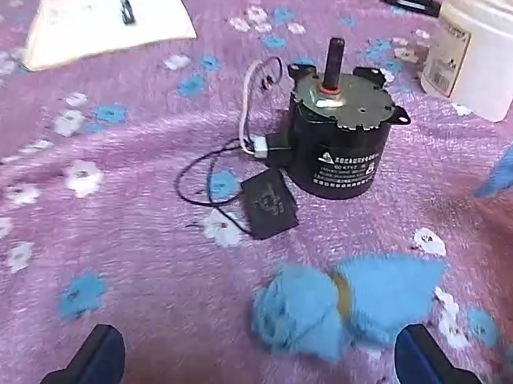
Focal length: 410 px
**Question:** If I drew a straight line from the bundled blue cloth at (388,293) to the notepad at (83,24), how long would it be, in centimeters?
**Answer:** 41.7

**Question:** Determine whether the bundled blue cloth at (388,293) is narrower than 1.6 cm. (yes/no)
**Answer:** No.

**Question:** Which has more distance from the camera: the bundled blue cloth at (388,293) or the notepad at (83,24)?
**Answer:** notepad

